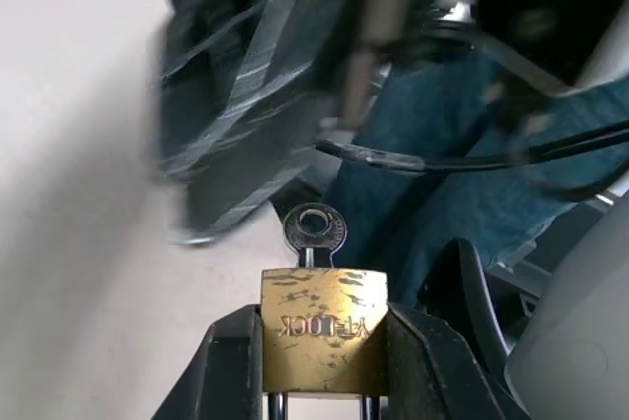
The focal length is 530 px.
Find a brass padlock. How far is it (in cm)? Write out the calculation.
Location: (321, 314)
Edges: (324, 268), (324, 394)
Apparent span = 394 - 268 = 126 px
Physical span: about 2.2 cm
Distance from the camera = focal length * physical span / apparent span = 530 * 2.2 / 126 = 9.3 cm
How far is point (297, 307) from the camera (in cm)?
9.1
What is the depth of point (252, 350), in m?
0.082
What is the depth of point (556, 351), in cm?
25.9
